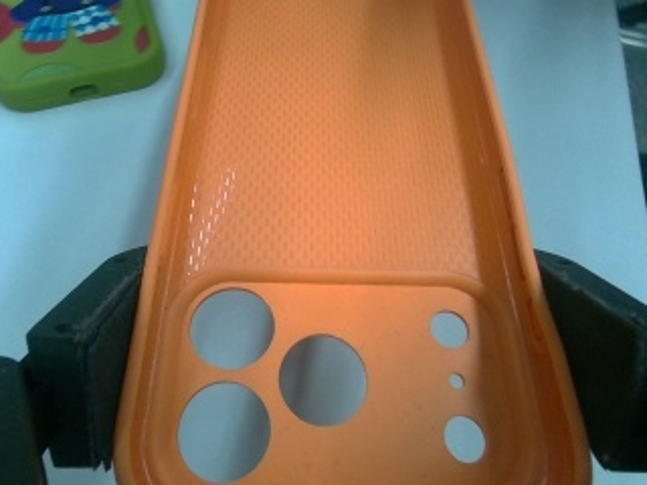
Input: Estimate how far from the lens the case near (x=332, y=182) is. Measure in cm. Reply in plain English.
Output: Seen from the camera, the case near (x=332, y=182) lies at a depth of 11.6 cm.
Input: What's the camera depth reading for the spot at (x=243, y=259) in cm? Reply in plain English.
Output: The spot at (x=243, y=259) is at a depth of 9.7 cm.
Input: When you look at this photo, can you tell me which of the two, the spot at (x=243, y=263) or the spot at (x=47, y=178), is positioned farther away from the camera that took it? Reply in plain English.
Output: Between the spot at (x=243, y=263) and the spot at (x=47, y=178), the object deeper in the scene is the spot at (x=47, y=178).
Input: what depth is the spot at (x=417, y=330) at
Measure in cm. Reply in plain English.
Output: Relative to the camera, the spot at (x=417, y=330) sits at a depth of 9.2 cm.
Input: How far is the case near (x=332, y=182) from the spot at (x=150, y=140) in cm? Reply in plain English.
Output: Measured in 3D, the distance from the case near (x=332, y=182) to the spot at (x=150, y=140) is 10.2 cm.
Input: How far off is the spot at (x=417, y=330) from the spot at (x=583, y=27) in cm? Reply in plain English.
Output: Straight-line distance, the spot at (x=583, y=27) to the spot at (x=417, y=330): 23.8 cm.
Input: Looking from the camera, how much further away is the spot at (x=583, y=27) than the spot at (x=150, y=140) in cm? Reply in plain English.
Output: The difference in camera distance, the spot at (x=583, y=27) minus the spot at (x=150, y=140), is 6.6 cm.
